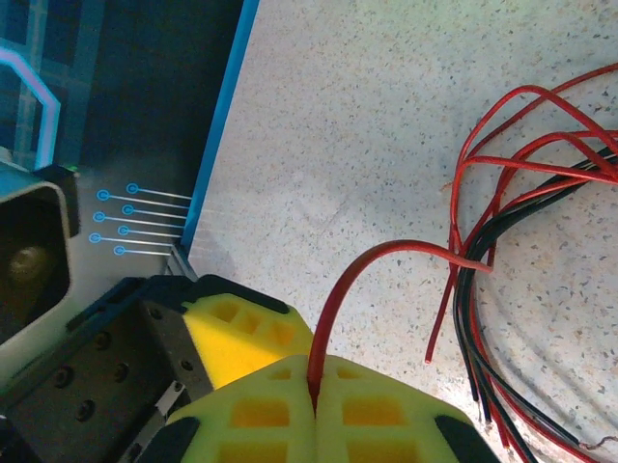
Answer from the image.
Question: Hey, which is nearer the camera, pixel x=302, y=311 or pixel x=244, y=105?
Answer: pixel x=302, y=311

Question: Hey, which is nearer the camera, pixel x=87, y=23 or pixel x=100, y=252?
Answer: pixel x=87, y=23

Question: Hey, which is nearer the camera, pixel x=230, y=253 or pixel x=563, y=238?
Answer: pixel x=563, y=238

